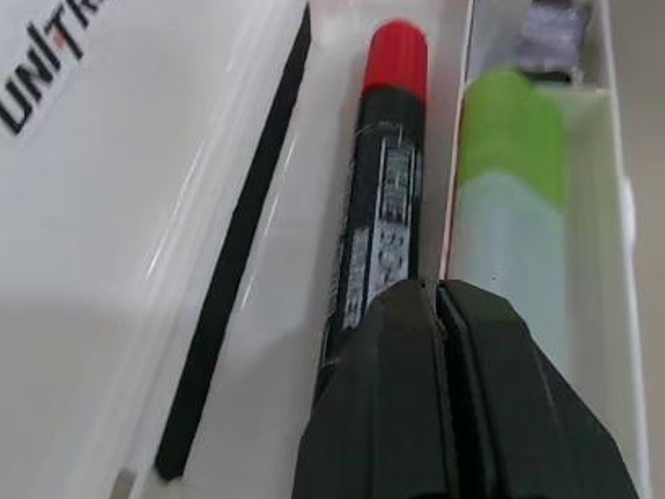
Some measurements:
The spot at x=636, y=233 is how far from the camera?
Roughly 14.5 centimetres

How far is the lime-green marker located at x=512, y=212 from me, looking through this camera?
Roughly 12.3 centimetres

What's the depth to the spot at x=124, y=127?
Roughly 13.0 centimetres

Calculate the distance from the lime-green marker located at x=512, y=212 to the spot at x=124, y=127.
Roughly 7.8 centimetres

what is distance of the spot at x=273, y=498 to the camera
Roughly 11.9 centimetres

